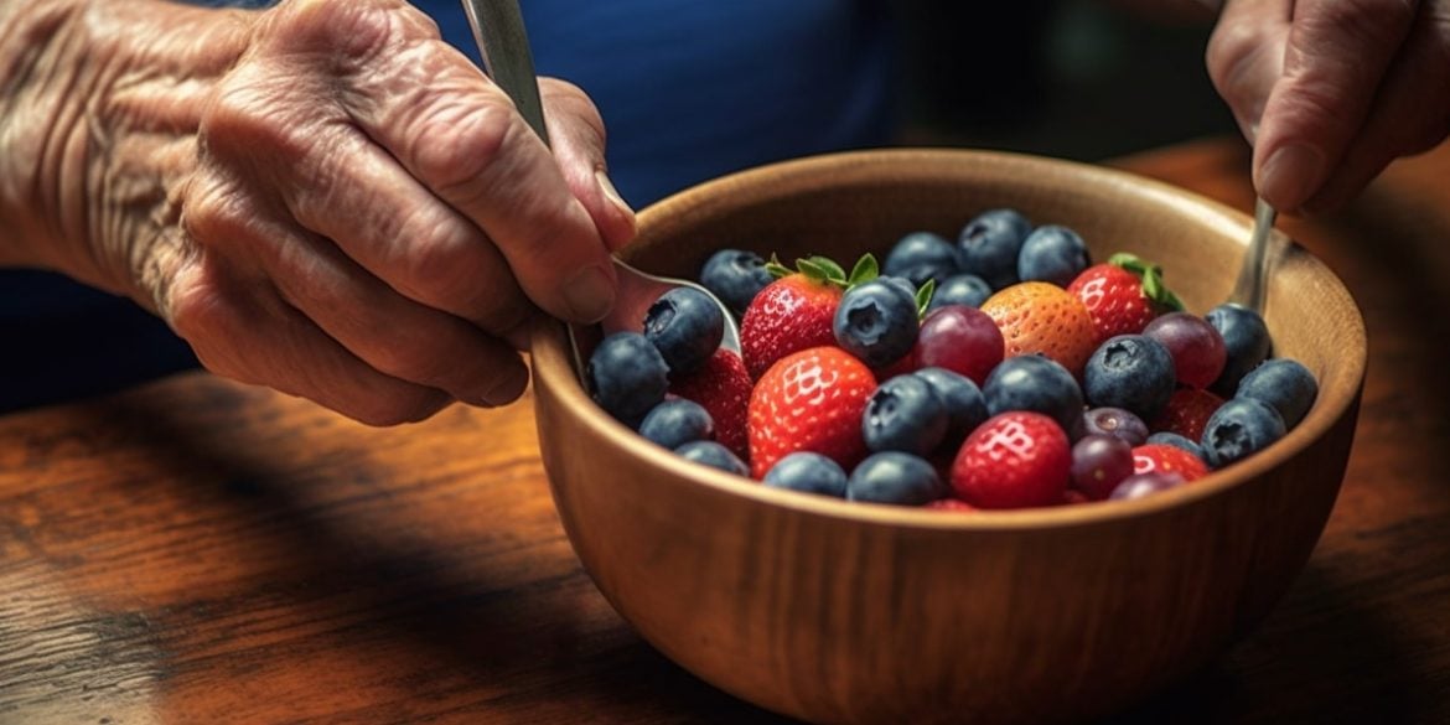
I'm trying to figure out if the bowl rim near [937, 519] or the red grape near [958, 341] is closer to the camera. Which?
It's the bowl rim.

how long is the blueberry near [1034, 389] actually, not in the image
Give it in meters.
I make the blueberry near [1034, 389] about 0.019 m.

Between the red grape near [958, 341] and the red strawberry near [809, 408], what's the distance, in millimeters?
Straight line: 37 mm.

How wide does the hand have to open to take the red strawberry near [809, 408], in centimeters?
Probably around 2.6 cm.

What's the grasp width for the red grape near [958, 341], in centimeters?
I'd say 1.8 cm.

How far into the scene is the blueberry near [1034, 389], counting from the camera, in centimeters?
I'd estimate 47.0 cm.

